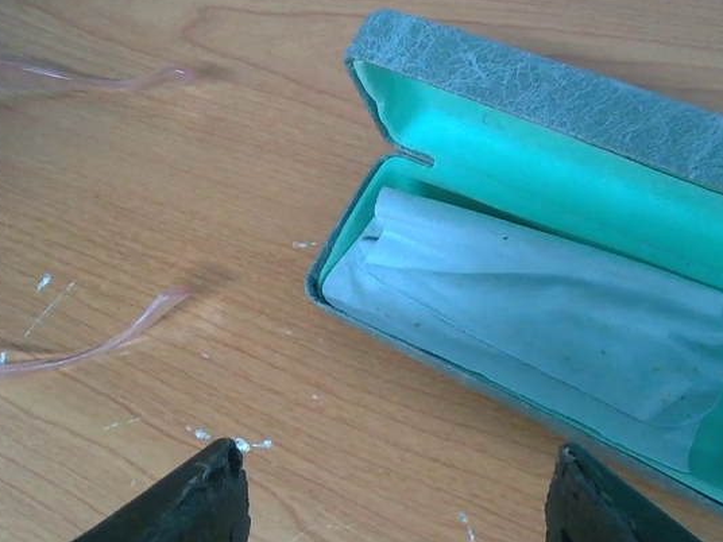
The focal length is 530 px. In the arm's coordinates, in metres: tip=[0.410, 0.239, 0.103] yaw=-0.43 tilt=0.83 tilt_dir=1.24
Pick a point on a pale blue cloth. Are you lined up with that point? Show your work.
Pale blue cloth: at (552, 325)
Going straight down, the gripper lands at: (429, 465)
Offset right in the image: about 0.044 m
Offset up in the image: about 0.046 m
Image right, in the arm's axes = (cos(yaw), sin(yaw)) = (cos(-0.43), sin(-0.43)) = (0.909, -0.417)
Image up, in the arm's axes = (-sin(yaw), cos(yaw)) = (0.417, 0.909)
Move = offset right * image right + offset up * image up = 0.044 * (0.909, -0.417) + 0.046 * (0.417, 0.909) = (0.059, 0.023) m
Goal = tip + move = (0.410, 0.239) + (0.059, 0.023) = (0.469, 0.262) m
Length of the move = sqrt(0.059^2 + 0.023^2) = 0.063 m
Lined up (within 0.02 m)? 0.063 >= 0.02, so no
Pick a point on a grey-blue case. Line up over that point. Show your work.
Grey-blue case: at (565, 89)
Going straight down, the gripper lands at: (429, 465)
Offset right in the image: about 0.040 m
Offset up in the image: about 0.083 m
Image right, in the arm's axes = (cos(yaw), sin(yaw)) = (cos(-0.43), sin(-0.43)) = (0.909, -0.417)
Image up, in the arm's axes = (-sin(yaw), cos(yaw)) = (0.417, 0.909)
Move = offset right * image right + offset up * image up = 0.040 * (0.909, -0.417) + 0.083 * (0.417, 0.909) = (0.071, 0.059) m
Goal = tip + move = (0.410, 0.239) + (0.071, 0.059) = (0.481, 0.298) m
Length of the move = sqrt(0.071^2 + 0.059^2) = 0.092 m
Already lined up (within 0.02 m)? 0.092 >= 0.02, so no
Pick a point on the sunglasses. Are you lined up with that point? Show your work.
Sunglasses: at (80, 352)
Going straight down, the gripper lands at: (429, 465)
Offset right in the image: about -0.140 m
Offset up in the image: about 0.042 m
Image right, in the arm's axes = (cos(yaw), sin(yaw)) = (cos(-0.43), sin(-0.43)) = (0.909, -0.417)
Image up, in the arm's axes = (-sin(yaw), cos(yaw)) = (0.417, 0.909)
Move = offset right * image right + offset up * image up = -0.140 * (0.909, -0.417) + 0.042 * (0.417, 0.909) = (-0.110, 0.097) m
Goal = tip + move = (0.410, 0.239) + (-0.110, 0.097) = (0.300, 0.336) m
Length of the move = sqrt((-0.110)^2 + 0.097^2) = 0.147 m
Lined up (within 0.02 m)? 0.147 >= 0.02, so no
